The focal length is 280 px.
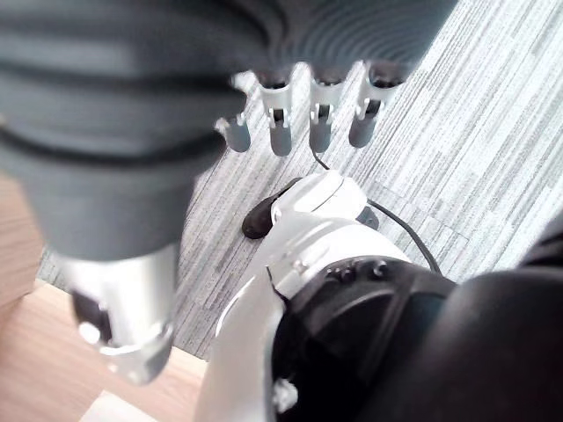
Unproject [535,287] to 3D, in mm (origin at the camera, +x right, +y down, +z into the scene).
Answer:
(57, 13, 59)

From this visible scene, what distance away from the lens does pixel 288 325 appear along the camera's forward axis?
114mm

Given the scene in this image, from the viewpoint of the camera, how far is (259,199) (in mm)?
626

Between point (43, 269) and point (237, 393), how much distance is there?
70.8 centimetres

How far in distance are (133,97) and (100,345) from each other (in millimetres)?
70

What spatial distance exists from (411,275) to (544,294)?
0.057m

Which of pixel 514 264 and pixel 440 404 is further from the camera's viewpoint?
pixel 514 264

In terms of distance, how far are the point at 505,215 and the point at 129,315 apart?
85.7cm

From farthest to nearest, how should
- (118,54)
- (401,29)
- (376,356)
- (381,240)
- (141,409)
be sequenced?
(141,409) > (381,240) > (376,356) > (401,29) > (118,54)

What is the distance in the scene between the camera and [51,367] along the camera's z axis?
0.559 metres

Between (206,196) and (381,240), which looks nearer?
(381,240)

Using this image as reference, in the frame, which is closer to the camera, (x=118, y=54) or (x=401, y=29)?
(x=118, y=54)

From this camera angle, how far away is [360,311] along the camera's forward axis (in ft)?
0.353

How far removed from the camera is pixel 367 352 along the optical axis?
100mm

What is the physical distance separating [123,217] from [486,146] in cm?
81.2

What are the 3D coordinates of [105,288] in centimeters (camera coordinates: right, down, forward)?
(-4.1, 1.6, 7.0)

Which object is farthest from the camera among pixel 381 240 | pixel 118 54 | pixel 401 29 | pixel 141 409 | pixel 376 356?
pixel 141 409

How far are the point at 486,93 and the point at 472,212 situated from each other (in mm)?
272

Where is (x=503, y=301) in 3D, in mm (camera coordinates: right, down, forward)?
(53, 17, 62)

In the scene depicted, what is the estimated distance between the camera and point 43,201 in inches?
2.21

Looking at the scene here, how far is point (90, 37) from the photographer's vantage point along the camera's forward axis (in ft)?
0.132

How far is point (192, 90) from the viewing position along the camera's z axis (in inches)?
2.09

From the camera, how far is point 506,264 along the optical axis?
693mm
